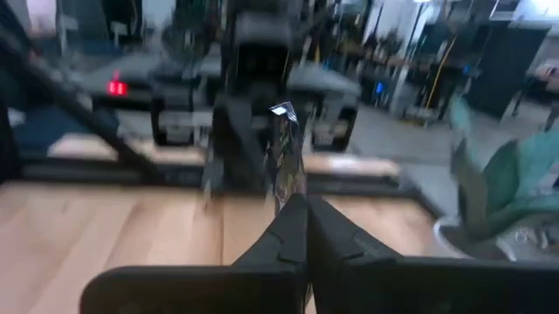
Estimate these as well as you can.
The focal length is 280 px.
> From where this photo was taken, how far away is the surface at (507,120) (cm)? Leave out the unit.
485.7
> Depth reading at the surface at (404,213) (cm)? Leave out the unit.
53.6
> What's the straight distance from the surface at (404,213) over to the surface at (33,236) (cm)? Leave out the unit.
57.7
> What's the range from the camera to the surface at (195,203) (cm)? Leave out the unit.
46.2
